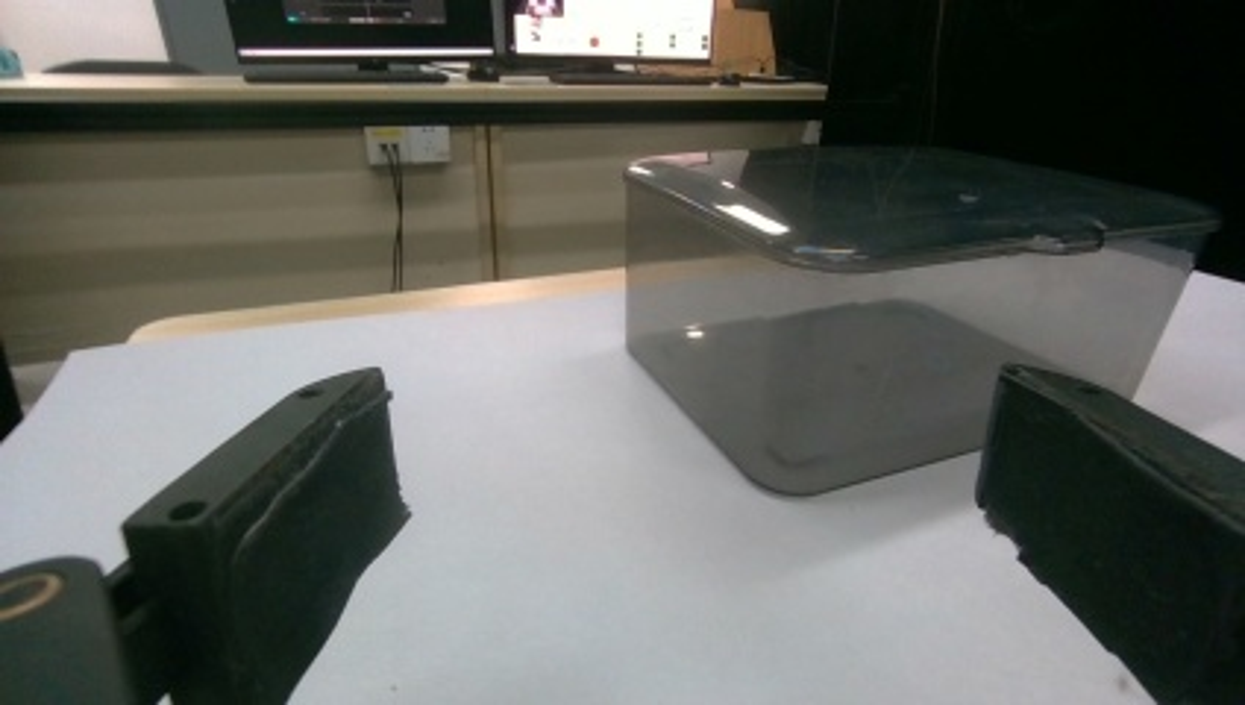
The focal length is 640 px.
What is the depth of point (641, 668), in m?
0.18
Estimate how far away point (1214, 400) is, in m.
0.33
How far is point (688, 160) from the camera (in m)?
0.33
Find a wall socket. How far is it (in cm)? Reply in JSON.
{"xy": [406, 142], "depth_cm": 133.1}
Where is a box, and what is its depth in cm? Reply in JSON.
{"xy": [894, 309], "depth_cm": 22.2}
